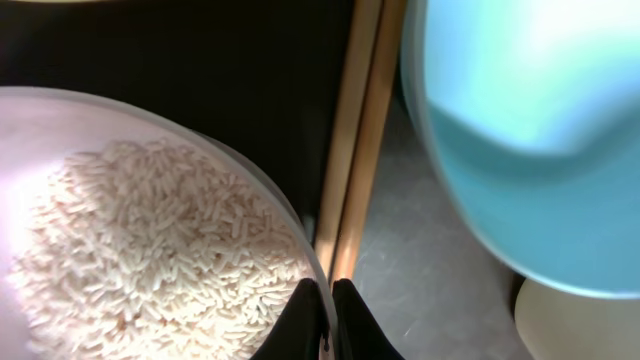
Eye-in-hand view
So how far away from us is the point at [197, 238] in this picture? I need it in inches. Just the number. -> 4.2
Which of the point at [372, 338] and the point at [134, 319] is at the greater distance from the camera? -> point at [134, 319]
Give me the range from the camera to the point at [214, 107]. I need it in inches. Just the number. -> 4.0
